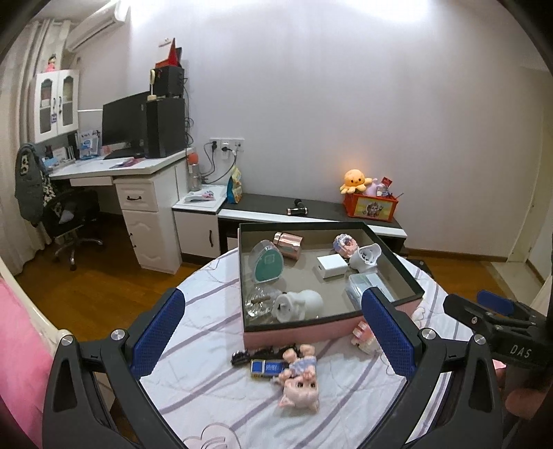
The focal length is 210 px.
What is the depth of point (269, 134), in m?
1.305
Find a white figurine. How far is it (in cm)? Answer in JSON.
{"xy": [306, 304], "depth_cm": 26.6}
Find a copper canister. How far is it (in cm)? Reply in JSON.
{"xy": [289, 244], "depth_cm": 39.7}
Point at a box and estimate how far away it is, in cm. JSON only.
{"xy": [373, 208], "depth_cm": 124.4}
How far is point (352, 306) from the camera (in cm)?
31.0
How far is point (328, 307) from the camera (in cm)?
30.9
